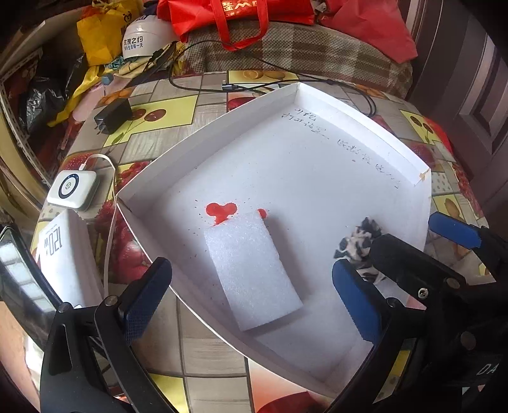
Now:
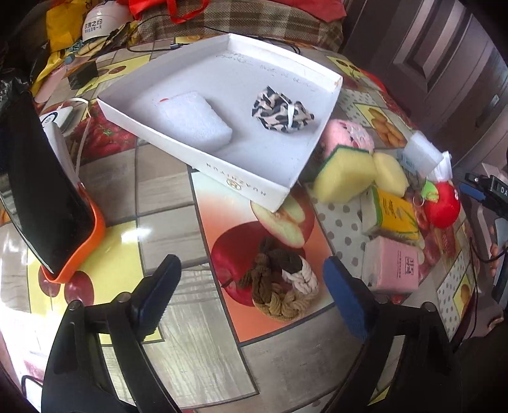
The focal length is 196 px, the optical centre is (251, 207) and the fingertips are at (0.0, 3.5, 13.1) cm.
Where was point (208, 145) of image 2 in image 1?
[269, 325]
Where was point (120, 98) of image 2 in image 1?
[149, 196]
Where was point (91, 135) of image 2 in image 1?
[118, 237]
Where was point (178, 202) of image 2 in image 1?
[230, 372]
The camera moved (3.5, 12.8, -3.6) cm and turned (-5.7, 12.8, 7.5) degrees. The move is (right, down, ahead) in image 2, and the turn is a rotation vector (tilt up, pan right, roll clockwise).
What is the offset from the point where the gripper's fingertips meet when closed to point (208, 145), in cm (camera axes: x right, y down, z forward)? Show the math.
In image 1: (269, 325)
Lens distortion: too large to triangulate
Estimated depth ≈ 16.9 cm
Right of the camera ≈ -3.9 cm
Down from the camera ≈ -5.7 cm
From the fingertips = (right, down, depth) - fingertips = (-3.9, -5.7, 16.9) - (0.0, 3.5, 13.1) = (-3.9, -9.2, 3.8) cm
Between the fingers? no
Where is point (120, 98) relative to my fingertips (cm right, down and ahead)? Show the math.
In image 1: (149, 196)
Lens distortion: too large to triangulate
Estimated depth ≈ 18.5 cm
Right of the camera ≈ -17.2 cm
Down from the camera ≈ -14.3 cm
From the fingertips = (right, down, depth) - fingertips = (-17.2, -14.3, 18.5) - (0.0, 3.5, 13.1) = (-17.2, -17.8, 5.4) cm
Between the fingers? no
